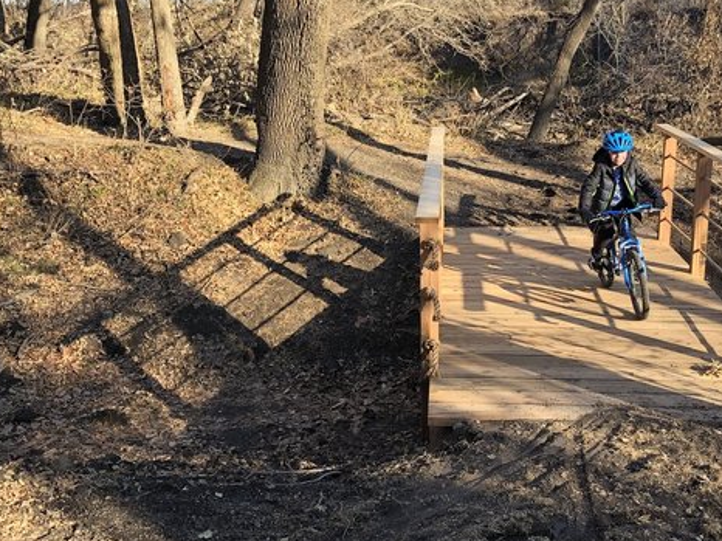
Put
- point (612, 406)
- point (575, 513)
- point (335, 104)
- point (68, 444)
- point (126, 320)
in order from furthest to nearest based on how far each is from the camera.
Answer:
point (335, 104)
point (126, 320)
point (68, 444)
point (612, 406)
point (575, 513)

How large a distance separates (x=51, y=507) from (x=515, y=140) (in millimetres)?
12219

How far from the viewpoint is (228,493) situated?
227 inches

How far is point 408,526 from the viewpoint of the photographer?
487 centimetres

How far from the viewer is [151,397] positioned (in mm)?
8600

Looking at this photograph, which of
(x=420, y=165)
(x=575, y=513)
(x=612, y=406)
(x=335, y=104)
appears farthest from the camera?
(x=335, y=104)

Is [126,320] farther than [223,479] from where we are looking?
Yes

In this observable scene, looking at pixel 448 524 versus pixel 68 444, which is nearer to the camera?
pixel 448 524

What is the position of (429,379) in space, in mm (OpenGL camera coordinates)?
(460, -723, -6527)

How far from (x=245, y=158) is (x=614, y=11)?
10480 millimetres

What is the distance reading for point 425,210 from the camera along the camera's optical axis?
6478mm

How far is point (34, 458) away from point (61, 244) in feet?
14.7

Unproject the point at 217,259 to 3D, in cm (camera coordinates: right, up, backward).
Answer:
(-152, 11, -1071)

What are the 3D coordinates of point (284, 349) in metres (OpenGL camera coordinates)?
(-0.71, -0.74, -9.27)

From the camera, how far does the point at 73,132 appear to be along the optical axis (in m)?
13.6

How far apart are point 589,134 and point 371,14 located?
16.9 ft

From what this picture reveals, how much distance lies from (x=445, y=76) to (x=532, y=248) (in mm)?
12540

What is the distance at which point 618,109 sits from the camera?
17.7 metres

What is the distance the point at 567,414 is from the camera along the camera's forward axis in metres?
5.90

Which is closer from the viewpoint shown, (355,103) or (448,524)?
(448,524)

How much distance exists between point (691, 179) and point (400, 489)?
9.12 meters

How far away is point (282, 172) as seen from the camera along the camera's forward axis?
12.0m

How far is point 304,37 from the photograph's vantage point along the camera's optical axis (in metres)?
11.7
